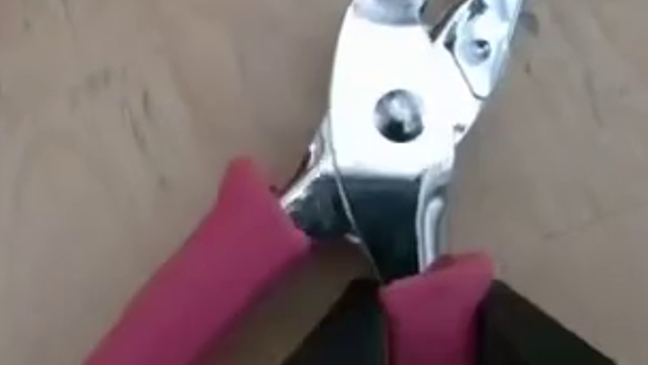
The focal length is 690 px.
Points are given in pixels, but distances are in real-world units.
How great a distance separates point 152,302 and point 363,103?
38 mm

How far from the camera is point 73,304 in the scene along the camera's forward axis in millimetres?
92

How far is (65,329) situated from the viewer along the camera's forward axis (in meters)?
0.092

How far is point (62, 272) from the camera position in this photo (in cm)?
9.2

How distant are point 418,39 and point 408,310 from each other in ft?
0.113

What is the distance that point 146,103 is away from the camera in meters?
0.092

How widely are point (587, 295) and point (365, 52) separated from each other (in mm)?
45

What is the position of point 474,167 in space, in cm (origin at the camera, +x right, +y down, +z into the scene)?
(2.0, -0.2, 9.1)

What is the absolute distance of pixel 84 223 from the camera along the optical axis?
9.2 centimetres

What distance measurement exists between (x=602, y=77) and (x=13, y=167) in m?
0.080

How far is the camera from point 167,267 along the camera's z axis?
9.2 centimetres

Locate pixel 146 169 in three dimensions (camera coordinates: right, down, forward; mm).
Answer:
(-23, -2, 92)

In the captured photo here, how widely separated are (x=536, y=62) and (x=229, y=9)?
0.042 m

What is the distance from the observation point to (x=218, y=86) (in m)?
0.092

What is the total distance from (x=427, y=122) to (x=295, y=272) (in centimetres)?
2.7

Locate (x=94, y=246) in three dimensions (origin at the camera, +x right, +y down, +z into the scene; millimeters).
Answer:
(-30, 8, 92)

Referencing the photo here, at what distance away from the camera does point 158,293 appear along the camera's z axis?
0.298ft

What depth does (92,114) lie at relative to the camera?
9.2 centimetres
